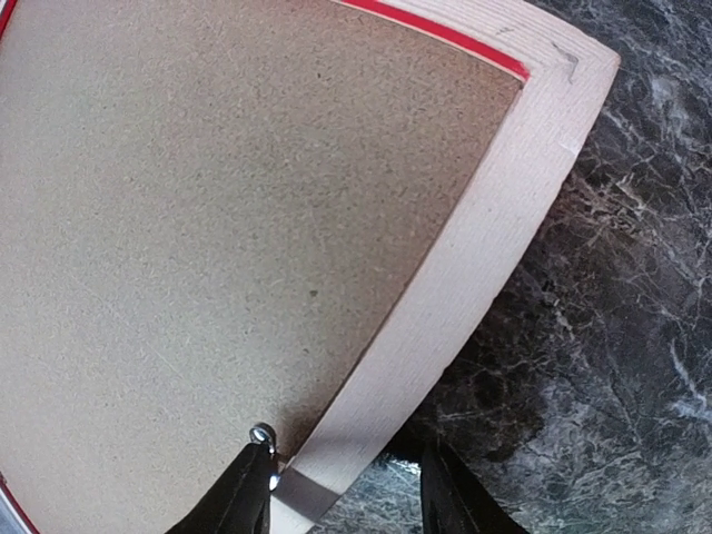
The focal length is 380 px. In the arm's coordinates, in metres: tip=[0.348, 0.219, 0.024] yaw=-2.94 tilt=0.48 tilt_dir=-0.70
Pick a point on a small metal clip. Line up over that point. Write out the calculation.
Small metal clip: pixel (263, 433)
Where the gripper would land: (347, 461)
Offset right in the picture ≈ -0.026 m
Offset up in the picture ≈ 0.003 m
Picture right, in the arm's axes = (cos(yaw), sin(yaw)) = (cos(-2.94), sin(-2.94)) = (-0.980, -0.200)
Picture up, in the arm's axes = (-sin(yaw), cos(yaw)) = (0.200, -0.980)
Move = offset right × picture right + offset up × picture up = -0.026 × (-0.980, -0.200) + 0.003 × (0.200, -0.980) = (0.026, 0.002) m
Target = tip + move = (0.348, 0.219) + (0.026, 0.002) = (0.374, 0.221) m
Distance to move = √(0.026² + 0.002²) = 0.026 m
Lined up before the move (within 0.02 m)? 0.026 ≥ 0.02, so no
